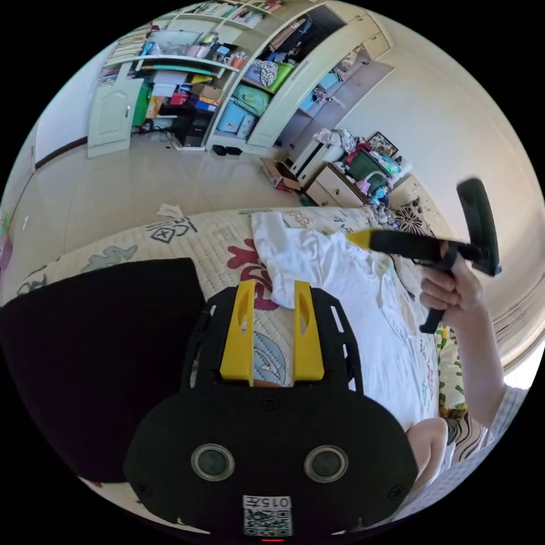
Q1. Are the camera and point (347, 183) separated by more than 2500 mm?
1. Yes
2. No
A1. 2

Q2. Figure out whether point (227, 163) or point (349, 395) is nearer the camera.
1. point (349, 395)
2. point (227, 163)
A2. 1

Q3. How much further away from here is point (332, 252) than point (326, 314)?
1. 247 mm
2. 370 mm
A3. 1

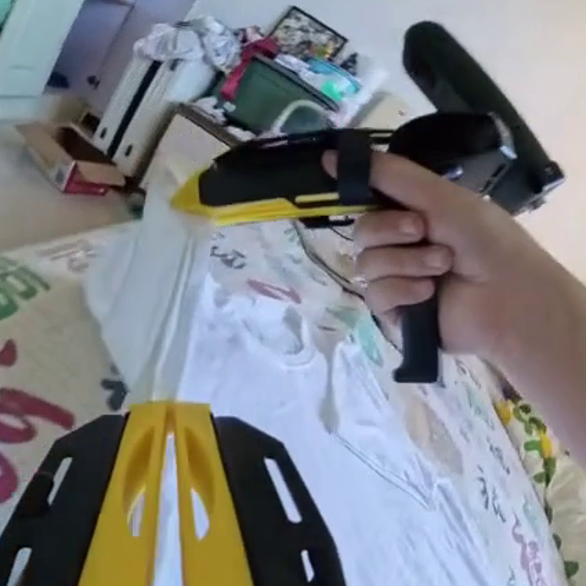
Q4. Are the camera and point (119, 567) separated by more than 40 mm?
1. No
2. Yes
A4. 2

Q5. Figure out whether point (29, 61) or point (31, 304) is nearer the camera.
1. point (31, 304)
2. point (29, 61)
A5. 1

